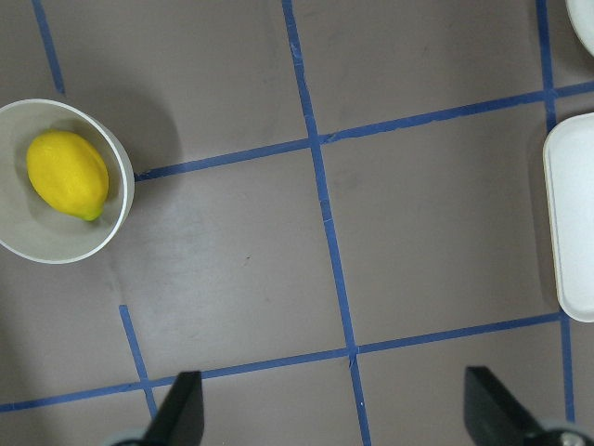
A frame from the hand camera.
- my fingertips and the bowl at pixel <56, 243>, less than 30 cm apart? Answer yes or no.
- no
